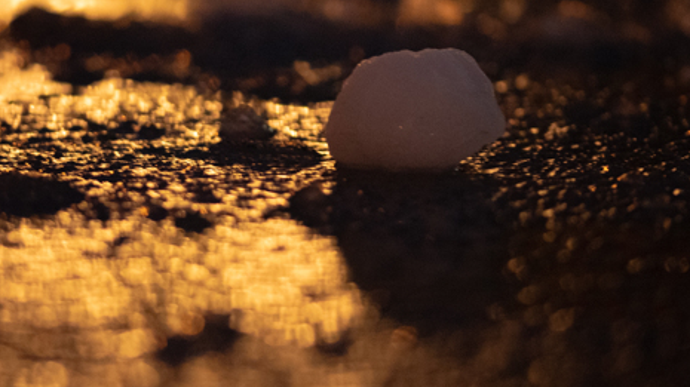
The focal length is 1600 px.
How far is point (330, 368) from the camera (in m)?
0.236
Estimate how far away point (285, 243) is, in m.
0.257
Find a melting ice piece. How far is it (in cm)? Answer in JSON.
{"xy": [414, 111], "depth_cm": 26.9}
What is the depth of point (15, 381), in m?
0.234
